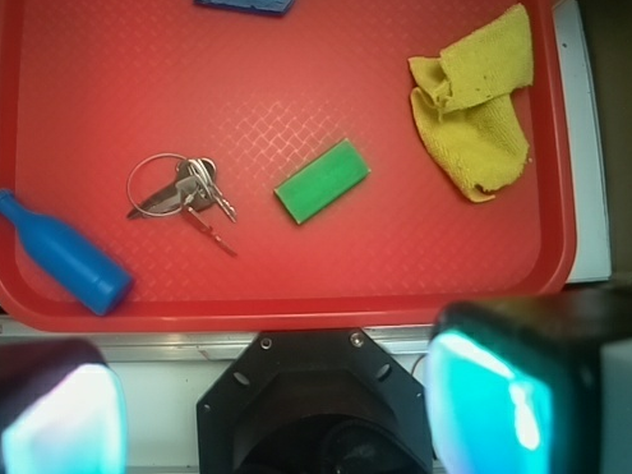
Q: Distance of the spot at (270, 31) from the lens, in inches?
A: 11.5 inches, roughly.
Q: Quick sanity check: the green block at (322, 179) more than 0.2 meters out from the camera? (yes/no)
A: Yes
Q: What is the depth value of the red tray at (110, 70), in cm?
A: It's roughly 28.0 centimeters from the lens.
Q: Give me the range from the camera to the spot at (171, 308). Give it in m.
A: 0.274 meters from the camera.
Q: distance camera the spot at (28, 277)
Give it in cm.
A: It's about 27.0 centimeters away.
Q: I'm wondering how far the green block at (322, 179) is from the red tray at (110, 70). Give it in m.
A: About 0.171 meters apart.
